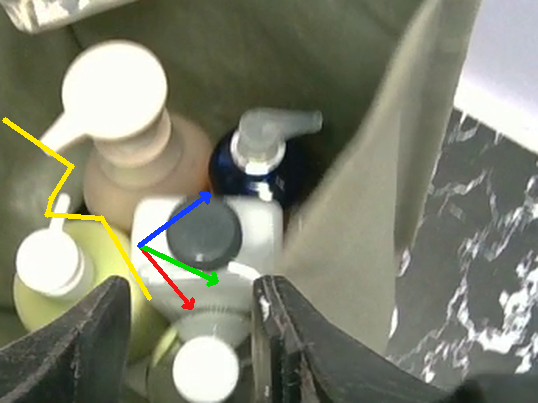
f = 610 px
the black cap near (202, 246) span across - 34 millimeters
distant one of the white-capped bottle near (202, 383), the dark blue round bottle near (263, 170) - The dark blue round bottle
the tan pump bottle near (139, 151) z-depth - 302 millimeters
